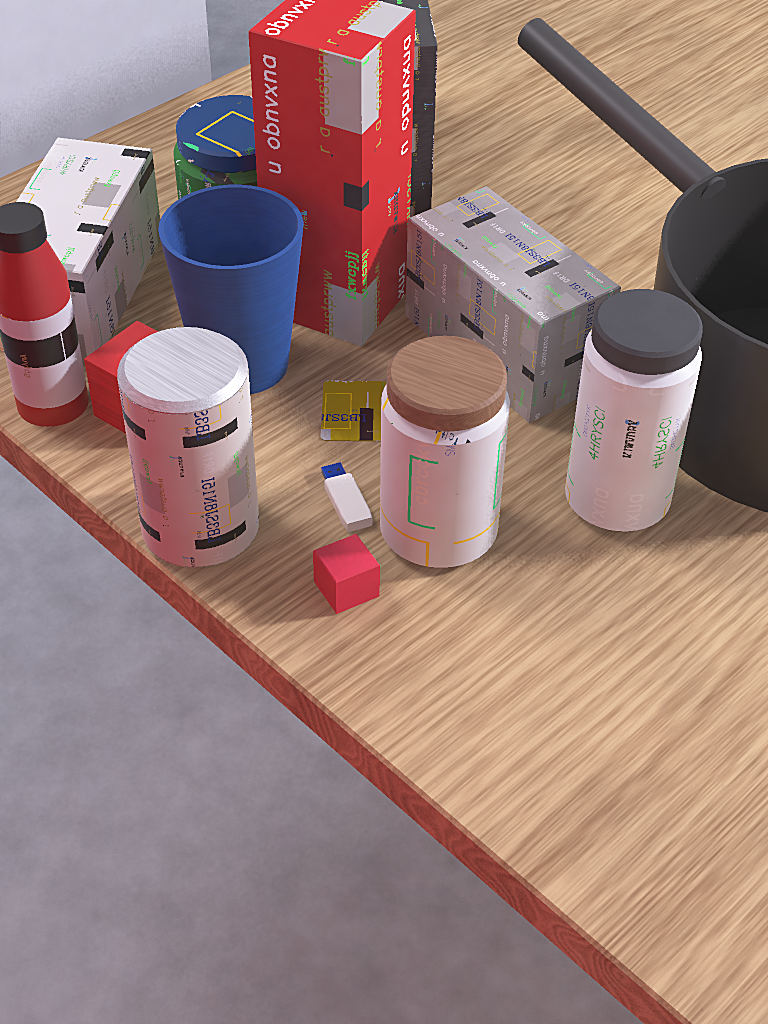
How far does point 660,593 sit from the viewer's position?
81.0 centimetres

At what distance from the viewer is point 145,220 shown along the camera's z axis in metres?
0.99

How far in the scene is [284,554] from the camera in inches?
32.55

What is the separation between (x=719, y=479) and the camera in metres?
0.86

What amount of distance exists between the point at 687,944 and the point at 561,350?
359mm

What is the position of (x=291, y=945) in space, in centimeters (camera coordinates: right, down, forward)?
(-9.5, 44.6, 153.0)

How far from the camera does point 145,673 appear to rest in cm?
177.2

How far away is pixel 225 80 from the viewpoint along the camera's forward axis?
117.9 centimetres

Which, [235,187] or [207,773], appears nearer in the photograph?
[235,187]

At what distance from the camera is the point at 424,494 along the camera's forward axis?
77.4 centimetres

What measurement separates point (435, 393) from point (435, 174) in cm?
39.4

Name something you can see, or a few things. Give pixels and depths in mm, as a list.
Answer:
- box (505, 294): 866 mm
- cup (240, 290): 848 mm

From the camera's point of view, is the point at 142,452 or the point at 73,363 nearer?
the point at 142,452

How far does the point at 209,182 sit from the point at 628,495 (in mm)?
336

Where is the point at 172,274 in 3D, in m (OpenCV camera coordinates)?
(-0.123, -0.138, 0.864)

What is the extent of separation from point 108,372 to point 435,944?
34.53 inches

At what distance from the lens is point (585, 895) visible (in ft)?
2.24
